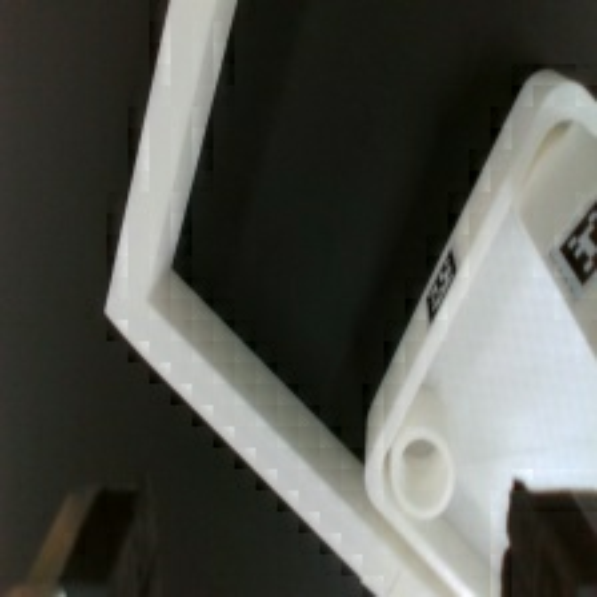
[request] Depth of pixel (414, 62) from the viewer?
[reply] roughly 21 cm
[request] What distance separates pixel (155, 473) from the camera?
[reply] roughly 30 cm
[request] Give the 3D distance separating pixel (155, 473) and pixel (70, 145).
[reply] roughly 13 cm
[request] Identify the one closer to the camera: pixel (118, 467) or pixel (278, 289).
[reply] pixel (278, 289)
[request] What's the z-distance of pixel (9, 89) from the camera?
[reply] roughly 25 cm
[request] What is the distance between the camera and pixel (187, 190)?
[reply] roughly 24 cm
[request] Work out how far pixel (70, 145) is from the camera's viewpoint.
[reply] roughly 25 cm
